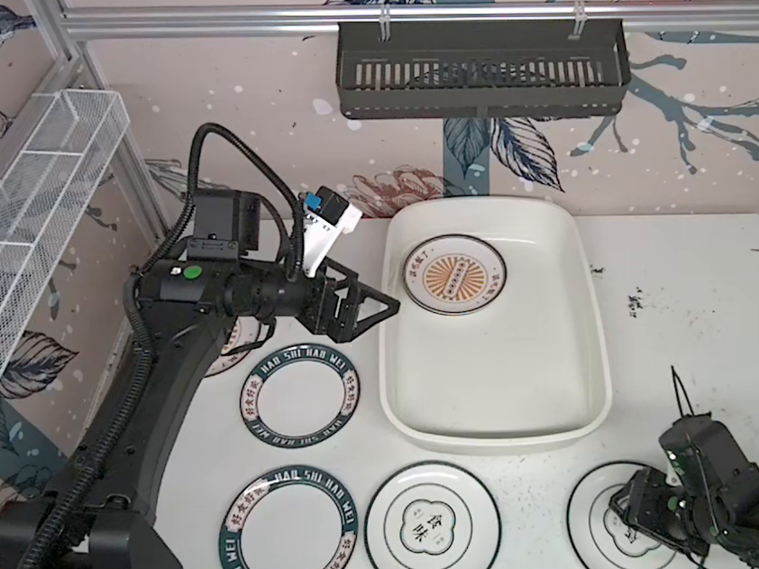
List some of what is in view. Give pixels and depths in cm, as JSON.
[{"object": "white plastic bin", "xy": [491, 318], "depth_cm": 108.7}, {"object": "black hanging wire basket", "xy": [388, 70], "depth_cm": 95.6}, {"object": "black corrugated cable", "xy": [115, 411], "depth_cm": 47.6}, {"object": "horizontal aluminium frame bar", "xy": [86, 21], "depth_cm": 93.5}]
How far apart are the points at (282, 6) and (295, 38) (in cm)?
5.2
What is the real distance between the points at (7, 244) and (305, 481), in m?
0.477
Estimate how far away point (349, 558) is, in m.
0.838
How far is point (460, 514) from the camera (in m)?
0.881
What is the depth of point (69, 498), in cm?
43.0
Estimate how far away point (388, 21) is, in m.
0.922
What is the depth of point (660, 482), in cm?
73.7
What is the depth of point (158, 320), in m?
0.538
